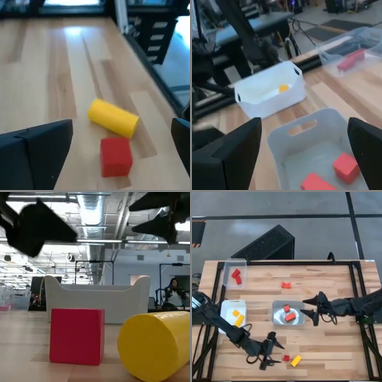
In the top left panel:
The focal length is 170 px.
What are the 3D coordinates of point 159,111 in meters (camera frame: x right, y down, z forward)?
(0.097, 0.024, 0.251)

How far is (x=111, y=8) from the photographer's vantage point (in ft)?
1.634

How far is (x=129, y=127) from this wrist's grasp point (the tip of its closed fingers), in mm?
93

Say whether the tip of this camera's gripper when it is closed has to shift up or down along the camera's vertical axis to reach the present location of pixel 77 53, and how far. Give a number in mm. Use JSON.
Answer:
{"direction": "up", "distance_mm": 109}

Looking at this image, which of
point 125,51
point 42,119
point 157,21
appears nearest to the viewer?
point 42,119

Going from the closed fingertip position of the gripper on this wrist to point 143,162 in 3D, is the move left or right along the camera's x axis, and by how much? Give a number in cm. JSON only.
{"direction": "right", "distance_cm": 3.8}

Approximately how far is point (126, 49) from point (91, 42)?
8.3 centimetres

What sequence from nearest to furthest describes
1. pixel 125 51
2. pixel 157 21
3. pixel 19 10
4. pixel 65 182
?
1. pixel 65 182
2. pixel 125 51
3. pixel 19 10
4. pixel 157 21

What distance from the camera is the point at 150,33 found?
56.0 cm

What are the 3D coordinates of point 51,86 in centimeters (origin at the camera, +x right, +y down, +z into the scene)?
(-7.1, -1.3, 28.5)

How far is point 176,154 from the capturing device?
0.200m

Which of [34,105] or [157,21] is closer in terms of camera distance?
[34,105]

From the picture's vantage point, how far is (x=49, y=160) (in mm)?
76

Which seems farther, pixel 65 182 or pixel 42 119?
pixel 42 119

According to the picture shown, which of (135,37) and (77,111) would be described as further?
(135,37)

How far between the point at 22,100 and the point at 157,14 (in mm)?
485

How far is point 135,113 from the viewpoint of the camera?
246 millimetres

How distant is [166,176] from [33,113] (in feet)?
0.609

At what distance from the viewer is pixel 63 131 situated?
92mm

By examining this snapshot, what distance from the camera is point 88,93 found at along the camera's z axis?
0.274 metres

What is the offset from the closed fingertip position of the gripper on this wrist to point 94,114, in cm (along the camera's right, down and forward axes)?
(-1.7, 0.5, 10.5)

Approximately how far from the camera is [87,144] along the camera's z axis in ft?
0.683

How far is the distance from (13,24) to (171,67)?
1.598 metres

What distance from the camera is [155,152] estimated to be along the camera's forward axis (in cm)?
20.1

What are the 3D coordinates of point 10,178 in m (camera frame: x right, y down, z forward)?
(-0.025, 0.025, 0.052)

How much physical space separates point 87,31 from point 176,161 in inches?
14.46

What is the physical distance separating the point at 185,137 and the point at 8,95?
0.255 meters
